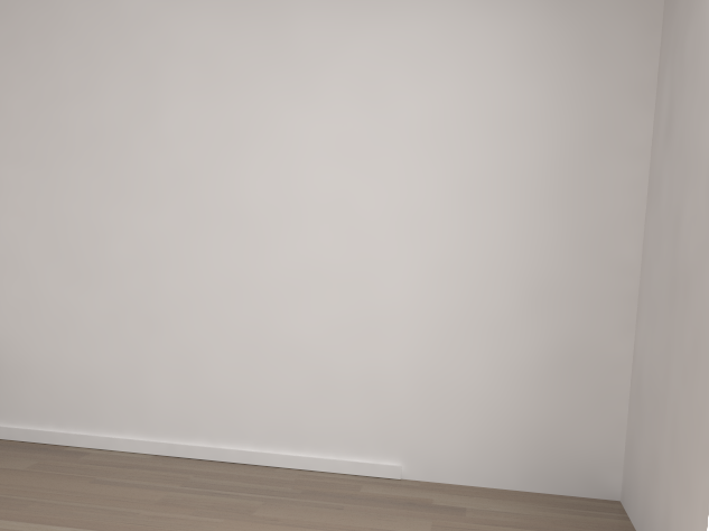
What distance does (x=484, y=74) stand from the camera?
4.55m

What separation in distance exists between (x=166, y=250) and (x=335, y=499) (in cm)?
147

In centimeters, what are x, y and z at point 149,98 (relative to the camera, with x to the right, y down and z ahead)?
(-98, -79, 476)

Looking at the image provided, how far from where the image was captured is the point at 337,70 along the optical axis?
4.64m

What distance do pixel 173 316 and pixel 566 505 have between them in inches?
79.5

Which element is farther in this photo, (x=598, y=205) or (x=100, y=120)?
(x=100, y=120)

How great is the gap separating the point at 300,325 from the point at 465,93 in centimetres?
131

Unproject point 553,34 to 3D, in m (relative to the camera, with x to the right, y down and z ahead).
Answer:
(0.89, -1.03, 4.51)

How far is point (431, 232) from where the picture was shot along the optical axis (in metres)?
4.58

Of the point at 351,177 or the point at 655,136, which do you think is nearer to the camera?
the point at 655,136

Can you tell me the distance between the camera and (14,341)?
4.86m

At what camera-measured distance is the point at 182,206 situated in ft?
15.6

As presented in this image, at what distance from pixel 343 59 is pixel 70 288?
5.62 feet

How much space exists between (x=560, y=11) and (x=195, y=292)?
6.92ft

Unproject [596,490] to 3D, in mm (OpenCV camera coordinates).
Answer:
(1100, 1022, 4485)

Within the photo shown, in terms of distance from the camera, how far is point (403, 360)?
4602 millimetres

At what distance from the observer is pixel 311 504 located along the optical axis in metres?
4.02

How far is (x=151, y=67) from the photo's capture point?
15.6 feet

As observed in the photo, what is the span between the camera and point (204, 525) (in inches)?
142

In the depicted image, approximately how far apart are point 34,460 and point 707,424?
9.71 ft
